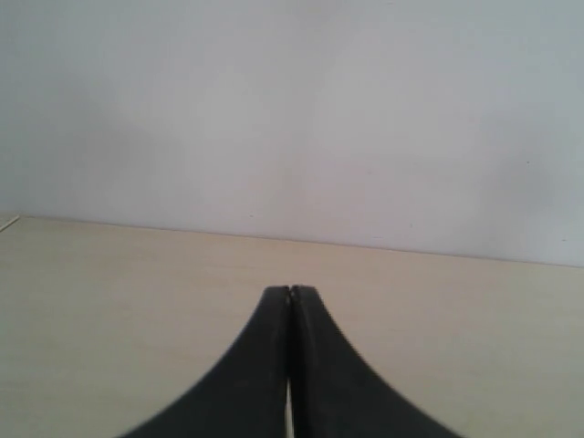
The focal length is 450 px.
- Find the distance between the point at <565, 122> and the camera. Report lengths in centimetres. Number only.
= 65.8
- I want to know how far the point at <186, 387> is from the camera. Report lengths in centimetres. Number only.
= 40.4
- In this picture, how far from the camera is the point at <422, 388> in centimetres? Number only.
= 43.1
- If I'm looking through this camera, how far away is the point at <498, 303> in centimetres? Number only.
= 59.8
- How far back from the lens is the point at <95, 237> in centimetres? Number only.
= 66.9
